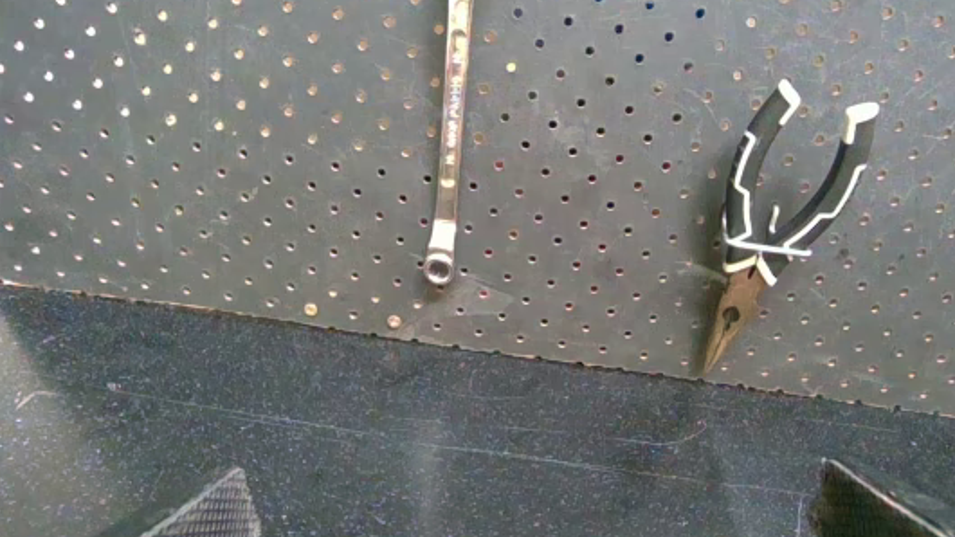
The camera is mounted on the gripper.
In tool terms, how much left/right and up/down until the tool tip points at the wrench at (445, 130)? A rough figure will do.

6 centimeters to the left, 1 centimeter up

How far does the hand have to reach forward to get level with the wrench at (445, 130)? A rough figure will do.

24 centimeters

